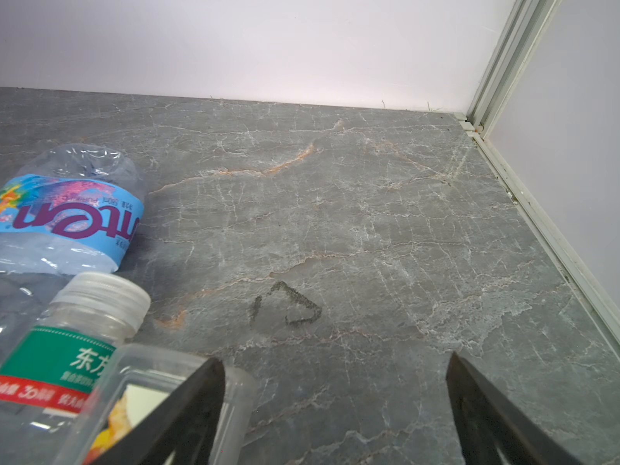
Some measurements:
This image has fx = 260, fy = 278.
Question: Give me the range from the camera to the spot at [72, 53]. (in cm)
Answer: About 37.8 cm.

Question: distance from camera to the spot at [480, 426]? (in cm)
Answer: About 7.2 cm.

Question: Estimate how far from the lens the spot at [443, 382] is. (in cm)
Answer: About 15.7 cm.

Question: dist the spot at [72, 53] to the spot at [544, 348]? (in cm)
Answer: About 60.6 cm.

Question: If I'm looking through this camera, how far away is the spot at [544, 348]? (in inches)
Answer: About 6.6 in.

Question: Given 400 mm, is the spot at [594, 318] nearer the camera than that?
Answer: Yes.

